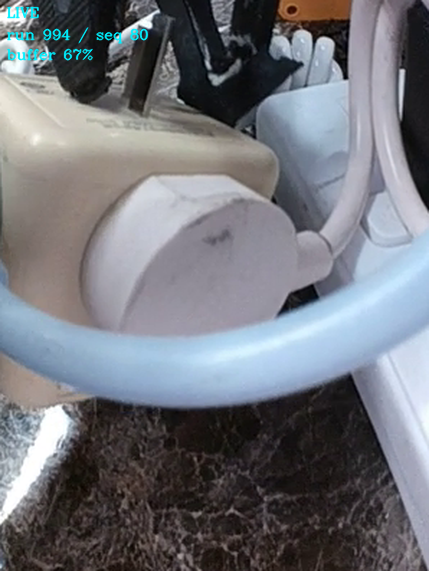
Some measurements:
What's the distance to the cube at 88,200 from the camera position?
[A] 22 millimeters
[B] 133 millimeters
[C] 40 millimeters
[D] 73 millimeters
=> D
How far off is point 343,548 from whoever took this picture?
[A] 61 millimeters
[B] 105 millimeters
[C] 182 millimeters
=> B
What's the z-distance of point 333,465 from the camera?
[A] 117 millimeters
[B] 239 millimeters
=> A
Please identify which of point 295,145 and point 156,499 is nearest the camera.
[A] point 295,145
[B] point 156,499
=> B
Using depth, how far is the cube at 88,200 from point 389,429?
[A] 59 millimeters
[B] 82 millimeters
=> B
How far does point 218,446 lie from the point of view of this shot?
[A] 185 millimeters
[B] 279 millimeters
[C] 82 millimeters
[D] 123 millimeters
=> D
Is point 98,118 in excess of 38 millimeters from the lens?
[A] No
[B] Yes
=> B
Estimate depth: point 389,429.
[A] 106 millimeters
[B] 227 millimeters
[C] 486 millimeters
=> A
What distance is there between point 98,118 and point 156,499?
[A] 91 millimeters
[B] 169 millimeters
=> A
